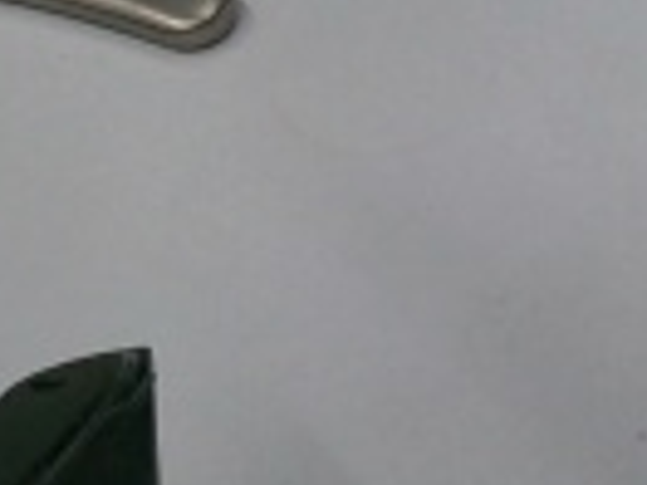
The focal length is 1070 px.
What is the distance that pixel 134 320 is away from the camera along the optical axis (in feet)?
0.520

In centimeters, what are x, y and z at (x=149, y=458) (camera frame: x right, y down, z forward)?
(-1.4, 1.8, 8.8)

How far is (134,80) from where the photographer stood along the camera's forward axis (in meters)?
0.196

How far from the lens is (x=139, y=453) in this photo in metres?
0.087

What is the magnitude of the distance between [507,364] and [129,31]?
101mm

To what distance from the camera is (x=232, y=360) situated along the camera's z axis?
151 millimetres

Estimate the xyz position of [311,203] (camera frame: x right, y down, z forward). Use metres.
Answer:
(-0.001, -0.006, 0.169)

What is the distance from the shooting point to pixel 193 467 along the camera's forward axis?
0.141m

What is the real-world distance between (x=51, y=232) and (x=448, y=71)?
71 millimetres

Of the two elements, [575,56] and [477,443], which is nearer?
[477,443]

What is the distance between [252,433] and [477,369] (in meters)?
0.031

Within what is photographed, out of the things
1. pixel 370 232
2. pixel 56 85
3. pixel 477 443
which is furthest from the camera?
pixel 56 85

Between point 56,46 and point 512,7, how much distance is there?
8.4 centimetres

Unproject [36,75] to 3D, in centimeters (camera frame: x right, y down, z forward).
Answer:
(-5.0, -2.9, 20.0)

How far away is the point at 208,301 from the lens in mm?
159

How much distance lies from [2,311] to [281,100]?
0.058m

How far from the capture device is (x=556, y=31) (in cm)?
18.8

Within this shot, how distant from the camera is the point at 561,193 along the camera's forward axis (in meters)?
0.163

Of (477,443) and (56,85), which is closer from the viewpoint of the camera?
(477,443)

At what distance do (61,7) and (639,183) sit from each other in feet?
0.373

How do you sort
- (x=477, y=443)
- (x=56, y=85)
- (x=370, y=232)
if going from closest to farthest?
(x=477, y=443) → (x=370, y=232) → (x=56, y=85)

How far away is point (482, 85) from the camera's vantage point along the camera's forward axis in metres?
0.181
